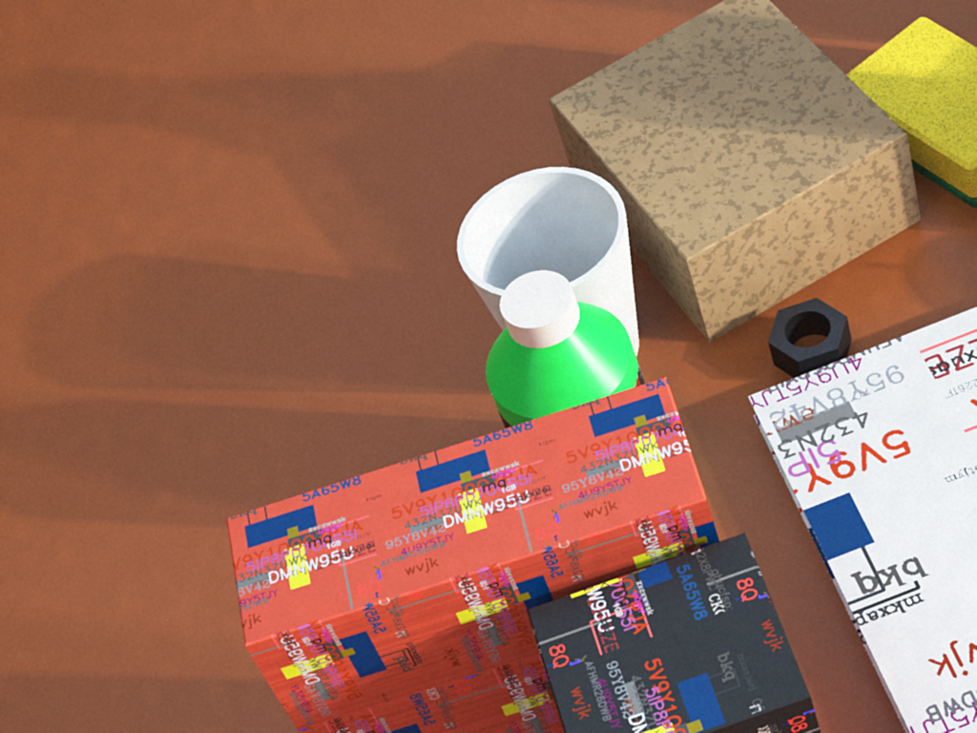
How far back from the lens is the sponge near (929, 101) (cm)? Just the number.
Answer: 107
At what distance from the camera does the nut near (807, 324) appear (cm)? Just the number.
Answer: 103
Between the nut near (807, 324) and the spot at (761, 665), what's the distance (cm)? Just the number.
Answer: 35
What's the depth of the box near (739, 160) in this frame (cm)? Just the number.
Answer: 103
